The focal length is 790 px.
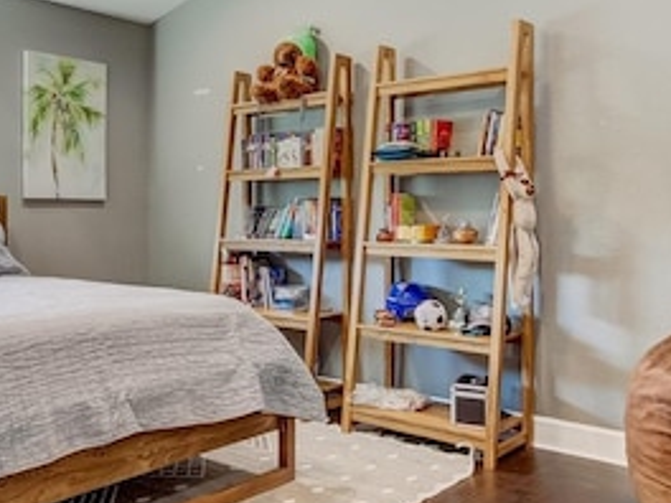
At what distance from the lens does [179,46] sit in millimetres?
5153

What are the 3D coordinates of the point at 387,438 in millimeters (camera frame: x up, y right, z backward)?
(-879, 223, -3922)

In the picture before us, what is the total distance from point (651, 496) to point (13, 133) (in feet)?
12.2

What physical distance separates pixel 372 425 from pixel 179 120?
7.86 ft

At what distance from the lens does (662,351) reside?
3132 millimetres

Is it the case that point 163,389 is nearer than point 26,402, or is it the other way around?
point 26,402

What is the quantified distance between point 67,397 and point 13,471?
27 cm

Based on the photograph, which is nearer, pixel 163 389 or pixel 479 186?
pixel 163 389

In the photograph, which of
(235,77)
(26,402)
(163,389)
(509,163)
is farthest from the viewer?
(235,77)

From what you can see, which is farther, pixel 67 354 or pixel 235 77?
pixel 235 77

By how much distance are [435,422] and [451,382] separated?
431 mm

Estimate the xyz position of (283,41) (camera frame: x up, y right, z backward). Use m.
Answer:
(1.23, -0.31, -4.53)

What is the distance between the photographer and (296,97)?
4433 mm

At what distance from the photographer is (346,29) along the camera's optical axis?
4.39 metres

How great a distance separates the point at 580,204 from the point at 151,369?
216 cm

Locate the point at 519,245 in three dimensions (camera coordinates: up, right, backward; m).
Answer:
(0.04, 0.78, -3.61)

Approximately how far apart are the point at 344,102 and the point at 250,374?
194 cm

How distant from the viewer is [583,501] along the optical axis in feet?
10.5

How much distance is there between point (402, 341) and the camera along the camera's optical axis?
4075 millimetres

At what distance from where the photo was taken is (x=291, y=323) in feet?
14.4

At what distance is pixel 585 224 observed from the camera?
377 cm

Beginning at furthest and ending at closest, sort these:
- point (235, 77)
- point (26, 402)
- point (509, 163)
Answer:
point (235, 77) → point (509, 163) → point (26, 402)

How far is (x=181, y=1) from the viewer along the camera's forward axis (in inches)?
199
